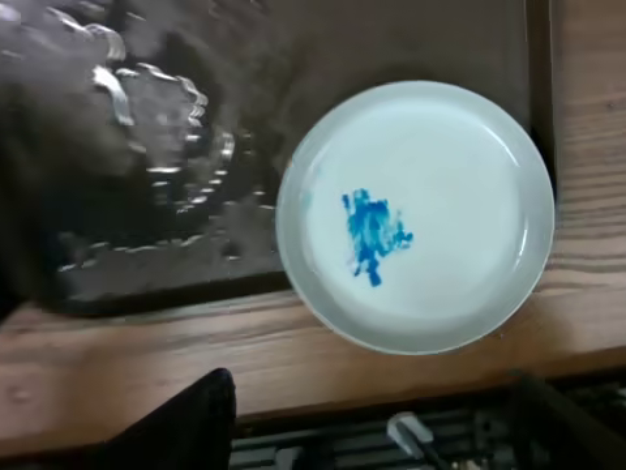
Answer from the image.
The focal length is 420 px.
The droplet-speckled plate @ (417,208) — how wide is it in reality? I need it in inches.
7.5 inches
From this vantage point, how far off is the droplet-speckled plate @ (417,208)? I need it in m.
0.305 meters
